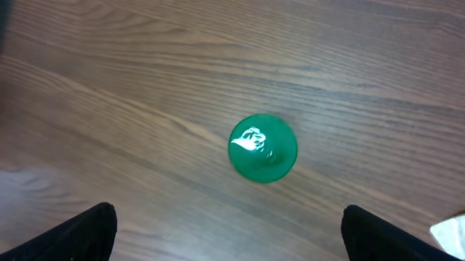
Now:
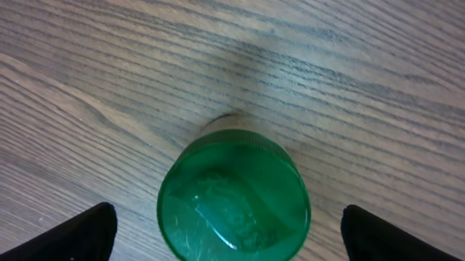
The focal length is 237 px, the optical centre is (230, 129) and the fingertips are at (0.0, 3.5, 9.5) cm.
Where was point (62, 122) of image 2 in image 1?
[162, 134]
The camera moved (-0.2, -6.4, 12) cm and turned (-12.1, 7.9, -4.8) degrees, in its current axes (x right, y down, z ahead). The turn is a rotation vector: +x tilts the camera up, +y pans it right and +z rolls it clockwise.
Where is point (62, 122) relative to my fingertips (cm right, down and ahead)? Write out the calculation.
Match in image 1: (162, 134)
Lens distortion: small
Corrected for the turn = (162, 134) rotated by (12.1, -7.9, 4.8) degrees = (125, 75)
Disparity in x = 125 - 62 = 63 px
Pixels from centre = 125 - 230 = -105 px
Depth = (focal length × move right - pixels from centre × move ahead) / disparity = (237 × (-0.2) - (-105) × 12) / 63 = (-47.4 - (-1260)) / 63 = 1212.6 / 63 = 19.2 cm
Right of the camera ≈ -13.8 cm
Down from the camera ≈ -0.5 cm
Offset = (right, down, depth) - fingertips = (-13.8, -0.5, 19.2) - (0.0, 3.5, 9.5) = (-13.8, -4.0, 9.7) cm
Is that point where the fingertips would close? no
